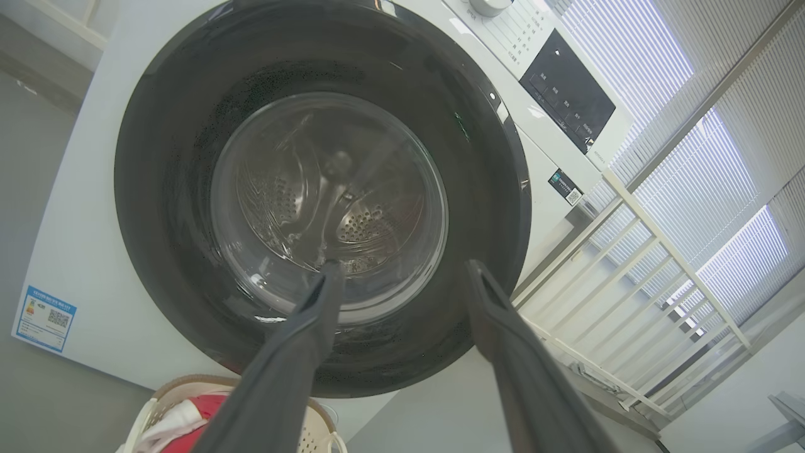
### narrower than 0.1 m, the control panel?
yes

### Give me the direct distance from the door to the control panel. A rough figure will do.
0.55 m

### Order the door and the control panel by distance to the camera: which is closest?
the door

